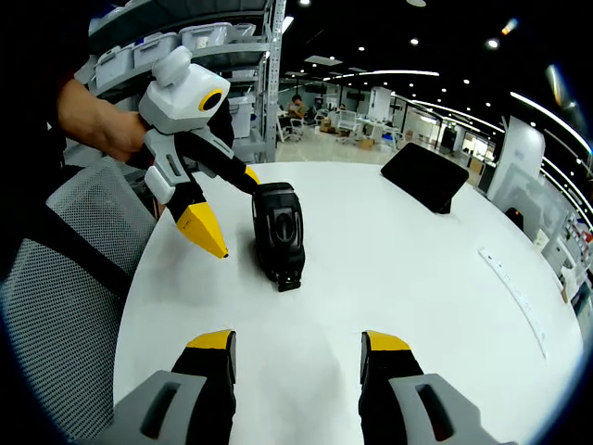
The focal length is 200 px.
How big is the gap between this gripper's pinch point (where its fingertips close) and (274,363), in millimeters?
51

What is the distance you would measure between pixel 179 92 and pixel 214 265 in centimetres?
18.6

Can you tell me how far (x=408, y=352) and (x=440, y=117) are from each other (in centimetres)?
667.7

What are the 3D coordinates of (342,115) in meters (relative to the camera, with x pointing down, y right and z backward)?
(-2.707, 0.969, -3.759)

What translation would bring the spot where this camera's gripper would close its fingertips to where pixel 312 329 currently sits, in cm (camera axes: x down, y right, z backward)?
(2.4, 0.8, -3.8)

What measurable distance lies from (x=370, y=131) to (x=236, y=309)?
4728 millimetres

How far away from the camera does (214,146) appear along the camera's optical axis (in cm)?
18.6

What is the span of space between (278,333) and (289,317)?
0.019 meters

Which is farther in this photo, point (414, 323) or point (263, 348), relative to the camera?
point (414, 323)

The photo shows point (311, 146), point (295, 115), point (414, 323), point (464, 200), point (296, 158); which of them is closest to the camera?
point (414, 323)

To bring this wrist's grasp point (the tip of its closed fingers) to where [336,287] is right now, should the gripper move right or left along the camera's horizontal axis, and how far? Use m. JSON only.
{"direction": "right", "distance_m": 0.036}

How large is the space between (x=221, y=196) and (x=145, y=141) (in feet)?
0.757

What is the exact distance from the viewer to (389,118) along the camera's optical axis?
440.8 centimetres

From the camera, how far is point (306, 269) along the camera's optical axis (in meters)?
0.221

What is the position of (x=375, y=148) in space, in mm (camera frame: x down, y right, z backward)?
(-1894, 1668, -3764)

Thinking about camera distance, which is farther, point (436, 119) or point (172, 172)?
point (436, 119)

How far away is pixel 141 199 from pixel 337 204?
36.5 centimetres

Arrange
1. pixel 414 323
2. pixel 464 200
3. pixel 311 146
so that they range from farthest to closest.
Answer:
pixel 311 146
pixel 464 200
pixel 414 323

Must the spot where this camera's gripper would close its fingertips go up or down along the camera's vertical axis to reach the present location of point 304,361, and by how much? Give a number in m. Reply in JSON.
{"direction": "down", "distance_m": 0.043}

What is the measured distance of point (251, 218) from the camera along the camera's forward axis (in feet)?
0.947

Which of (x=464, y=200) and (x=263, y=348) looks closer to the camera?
(x=263, y=348)

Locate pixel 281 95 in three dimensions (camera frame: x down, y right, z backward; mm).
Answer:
(-3957, -515, -4534)

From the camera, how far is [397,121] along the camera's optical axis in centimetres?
439.8

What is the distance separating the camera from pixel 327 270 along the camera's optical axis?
0.222 meters

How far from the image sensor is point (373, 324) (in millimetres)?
169

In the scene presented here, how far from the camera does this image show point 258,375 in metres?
0.125

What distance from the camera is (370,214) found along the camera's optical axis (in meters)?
0.329
